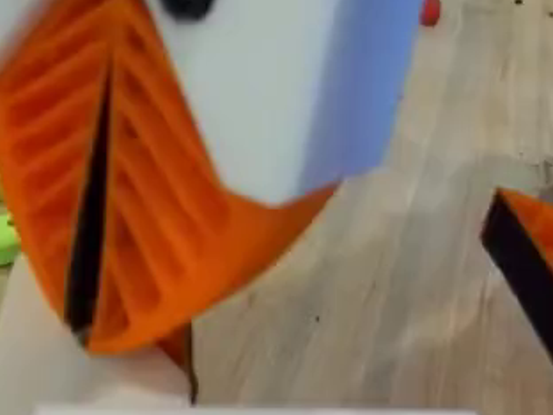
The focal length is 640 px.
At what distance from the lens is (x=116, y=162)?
0.13 meters

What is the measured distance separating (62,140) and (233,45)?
0.06 m

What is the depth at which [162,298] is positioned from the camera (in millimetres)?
135

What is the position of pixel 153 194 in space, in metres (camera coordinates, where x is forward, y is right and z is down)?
(0.129, -0.025, -0.003)

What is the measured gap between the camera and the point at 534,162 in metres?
0.53

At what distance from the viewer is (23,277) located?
14.8 cm

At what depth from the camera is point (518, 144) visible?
0.55 m

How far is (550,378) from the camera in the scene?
0.37 meters

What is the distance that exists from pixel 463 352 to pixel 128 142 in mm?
292

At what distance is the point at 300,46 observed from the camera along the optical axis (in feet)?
0.32

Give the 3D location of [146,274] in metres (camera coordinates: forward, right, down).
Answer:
(0.138, -0.028, 0.014)

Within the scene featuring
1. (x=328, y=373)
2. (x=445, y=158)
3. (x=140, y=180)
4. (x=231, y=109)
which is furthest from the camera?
(x=445, y=158)

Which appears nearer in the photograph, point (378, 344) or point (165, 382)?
point (165, 382)

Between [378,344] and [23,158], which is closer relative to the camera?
[23,158]

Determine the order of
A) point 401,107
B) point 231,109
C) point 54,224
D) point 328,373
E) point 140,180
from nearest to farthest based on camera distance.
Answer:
1. point 231,109
2. point 140,180
3. point 54,224
4. point 328,373
5. point 401,107

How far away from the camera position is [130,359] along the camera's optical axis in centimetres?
15.3

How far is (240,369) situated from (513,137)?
0.33m

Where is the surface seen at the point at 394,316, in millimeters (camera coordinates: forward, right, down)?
(388, 66, 62)

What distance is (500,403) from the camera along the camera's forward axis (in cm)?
35.3

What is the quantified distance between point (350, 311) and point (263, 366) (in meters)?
0.07

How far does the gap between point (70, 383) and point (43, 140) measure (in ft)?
0.18

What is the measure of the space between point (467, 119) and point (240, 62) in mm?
501

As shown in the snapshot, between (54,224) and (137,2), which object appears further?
(54,224)
